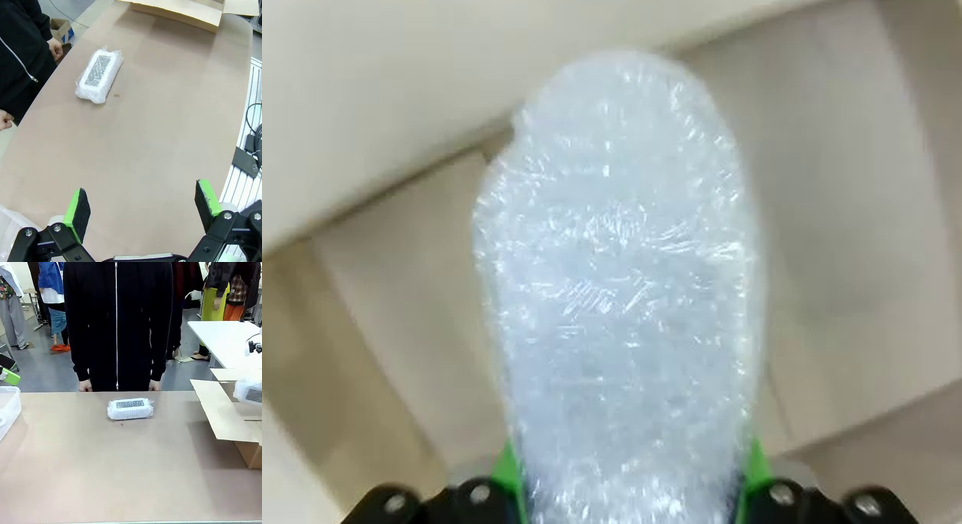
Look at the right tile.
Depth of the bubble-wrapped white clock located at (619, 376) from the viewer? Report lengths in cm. 11.3 cm from the camera.
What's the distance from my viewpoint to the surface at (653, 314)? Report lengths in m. 0.110 m from the camera.
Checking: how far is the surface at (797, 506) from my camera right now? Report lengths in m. Maybe 0.102 m.
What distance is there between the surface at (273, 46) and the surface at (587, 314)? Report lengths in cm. The distance is about 14.6 cm.
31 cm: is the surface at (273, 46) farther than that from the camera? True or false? false
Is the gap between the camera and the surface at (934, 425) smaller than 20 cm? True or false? false
